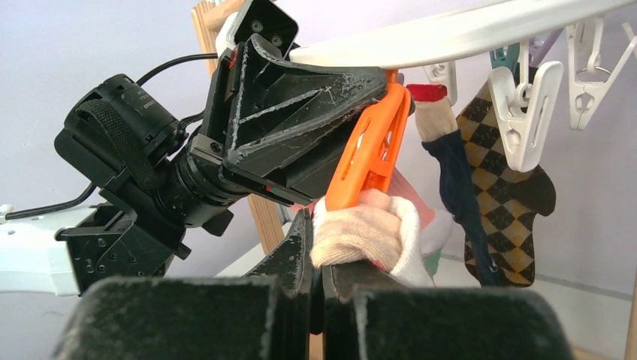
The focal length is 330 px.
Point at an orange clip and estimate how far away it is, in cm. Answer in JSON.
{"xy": [372, 154], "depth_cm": 12.2}
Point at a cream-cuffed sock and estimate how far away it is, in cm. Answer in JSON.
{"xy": [368, 229], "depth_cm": 10.2}
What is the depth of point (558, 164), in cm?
51.6
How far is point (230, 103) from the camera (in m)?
0.190
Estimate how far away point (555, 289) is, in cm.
55.7
